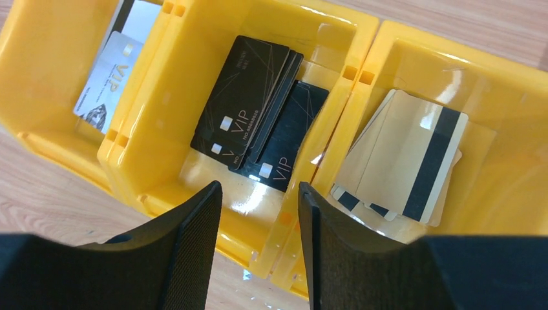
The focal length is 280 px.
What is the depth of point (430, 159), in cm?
19.0
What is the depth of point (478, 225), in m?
0.18
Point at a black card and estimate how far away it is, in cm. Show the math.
Location: (271, 171)
Endpoints: (257, 181), (301, 82)
Span in the image = sqrt((301 - 257)^2 + (181 - 82)^2) = 108 px
True span: about 8.6 cm
Depth = focal length * true span / span in the image = 280 * 8.6 / 108 = 22.3 cm
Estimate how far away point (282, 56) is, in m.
0.22
